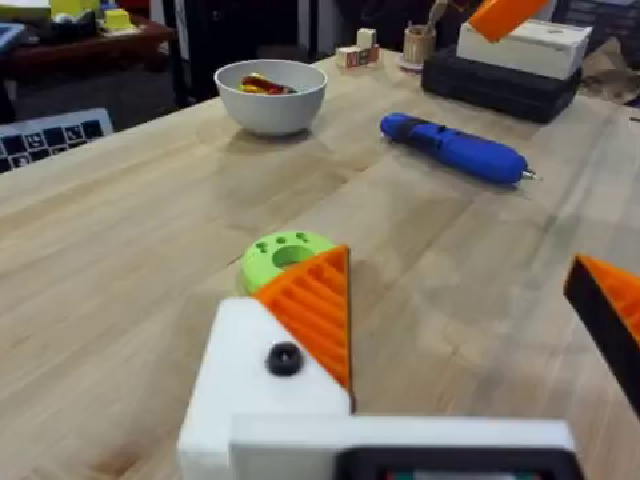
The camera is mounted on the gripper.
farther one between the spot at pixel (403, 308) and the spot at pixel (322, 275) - the spot at pixel (403, 308)
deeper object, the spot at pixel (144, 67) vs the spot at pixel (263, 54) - the spot at pixel (144, 67)
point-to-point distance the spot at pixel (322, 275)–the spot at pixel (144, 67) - 4034 mm
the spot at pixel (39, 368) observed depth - 353 mm
